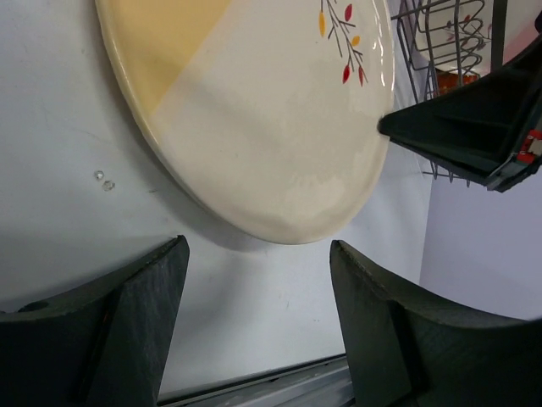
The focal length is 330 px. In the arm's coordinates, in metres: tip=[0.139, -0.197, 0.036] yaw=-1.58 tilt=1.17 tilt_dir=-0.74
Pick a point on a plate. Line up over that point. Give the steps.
Plate: pixel (258, 97)
Going straight down, the gripper lands at: (205, 236)
Offset right in the picture ≈ 0.025 m
Offset up in the picture ≈ 0.069 m
Picture right, in the arm's axes = (cos(yaw), sin(yaw)) = (cos(-1.58), sin(-1.58)) = (-0.009, -1.000)
Picture up, in the arm's axes = (-sin(yaw), cos(yaw)) = (1.000, -0.009)
Move = offset right × picture right + offset up × picture up = 0.025 × (-0.009, -1.000) + 0.069 × (1.000, -0.009) = (0.069, -0.026) m
Target = tip + move = (0.139, -0.197) + (0.069, -0.026) = (0.208, -0.223) m
Distance to move = √(0.069² + (-0.026)²) = 0.074 m
Lined up to begin with (within 0.02 m)? 0.074 ≥ 0.02, so no
